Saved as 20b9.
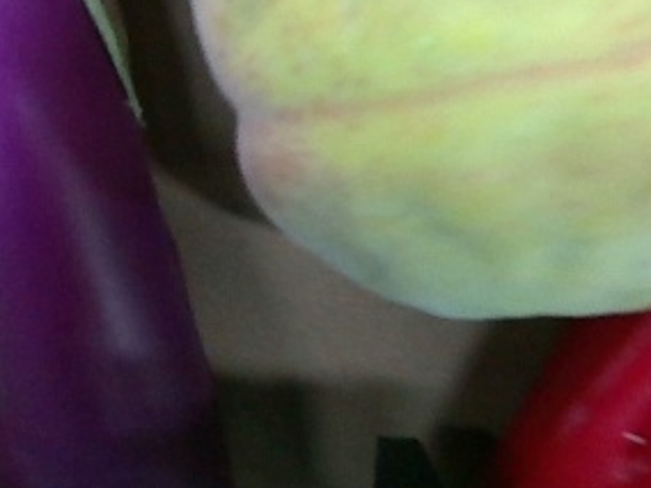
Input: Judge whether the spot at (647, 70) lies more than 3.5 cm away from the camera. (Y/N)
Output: Y.
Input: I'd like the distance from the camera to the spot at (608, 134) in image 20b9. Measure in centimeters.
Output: 8.4 cm.
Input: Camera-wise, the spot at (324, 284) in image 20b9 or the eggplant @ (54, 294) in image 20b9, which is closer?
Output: The eggplant @ (54, 294) in image 20b9.
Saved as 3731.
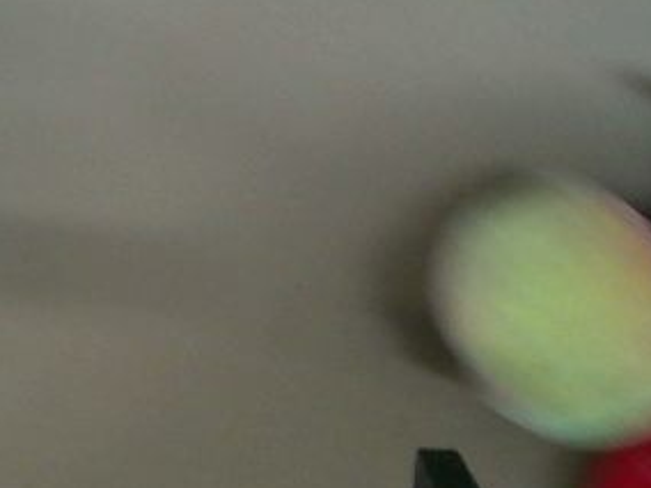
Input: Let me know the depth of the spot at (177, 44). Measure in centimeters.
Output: 29.3 cm.
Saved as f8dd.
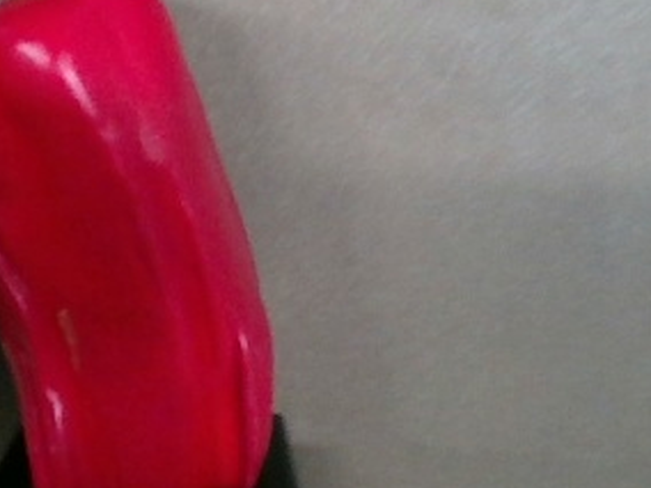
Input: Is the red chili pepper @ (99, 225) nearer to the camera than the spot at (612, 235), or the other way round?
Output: The red chili pepper @ (99, 225).
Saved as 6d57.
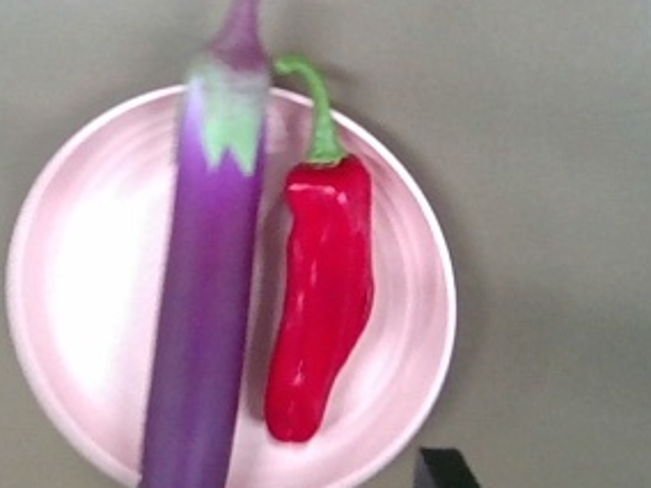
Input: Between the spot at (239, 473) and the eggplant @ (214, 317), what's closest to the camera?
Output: The eggplant @ (214, 317).
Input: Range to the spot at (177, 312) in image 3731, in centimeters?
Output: 32.3 cm.
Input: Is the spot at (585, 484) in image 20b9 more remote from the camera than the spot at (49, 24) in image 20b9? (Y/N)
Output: Y.
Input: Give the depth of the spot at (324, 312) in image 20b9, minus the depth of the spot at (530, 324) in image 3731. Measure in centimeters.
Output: -11.3 cm.
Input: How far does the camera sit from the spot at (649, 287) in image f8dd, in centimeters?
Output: 16.2 cm.
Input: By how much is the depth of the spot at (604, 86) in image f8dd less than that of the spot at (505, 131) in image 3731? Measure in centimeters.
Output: 15.5 cm.
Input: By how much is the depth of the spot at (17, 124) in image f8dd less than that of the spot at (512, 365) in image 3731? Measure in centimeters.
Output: 17.5 cm.
